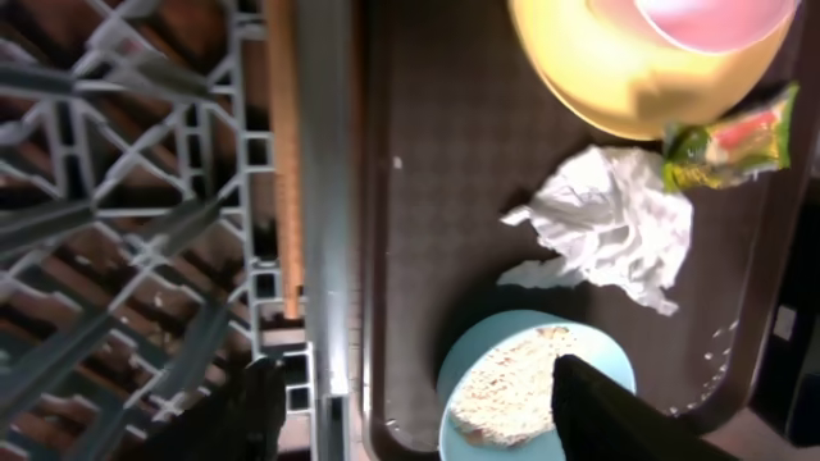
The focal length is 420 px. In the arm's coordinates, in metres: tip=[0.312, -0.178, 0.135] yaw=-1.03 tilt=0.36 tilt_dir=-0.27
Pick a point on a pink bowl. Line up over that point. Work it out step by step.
Pink bowl: pixel (707, 26)
Going straight down, the gripper lands at: (344, 240)
Offset right in the picture ≈ 0.188 m
Offset up in the picture ≈ 0.113 m
Picture right, in the arm's axes = (cos(yaw), sin(yaw)) = (cos(-1.03), sin(-1.03)) = (0.515, -0.857)
Picture up, in the arm's axes = (-sin(yaw), cos(yaw)) = (0.857, 0.515)
Move = offset right × picture right + offset up × picture up = 0.188 × (0.515, -0.857) + 0.113 × (0.857, 0.515) = (0.194, -0.103) m
New position = tip + move = (0.312, -0.178) + (0.194, -0.103) = (0.506, -0.281) m
Length of the move = √(0.194² + (-0.103)²) = 0.220 m
Lined up to begin with (within 0.02 m)? 0.220 ≥ 0.02, so no
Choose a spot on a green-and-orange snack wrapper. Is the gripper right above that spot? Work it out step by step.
Green-and-orange snack wrapper: pixel (719, 154)
Going straight down, the gripper lands at: (344, 240)
Offset right in the picture ≈ 0.235 m
Offset up in the picture ≈ 0.046 m
Picture right, in the arm's axes = (cos(yaw), sin(yaw)) = (cos(-1.03), sin(-1.03)) = (0.515, -0.857)
Picture up, in the arm's axes = (-sin(yaw), cos(yaw)) = (0.857, 0.515)
Move = offset right × picture right + offset up × picture up = 0.235 × (0.515, -0.857) + 0.046 × (0.857, 0.515) = (0.160, -0.178) m
New position = tip + move = (0.312, -0.178) + (0.160, -0.178) = (0.472, -0.356) m
Length of the move = √(0.160² + (-0.178)²) = 0.239 m
Lined up (within 0.02 m)? 0.239 ≥ 0.02, so no
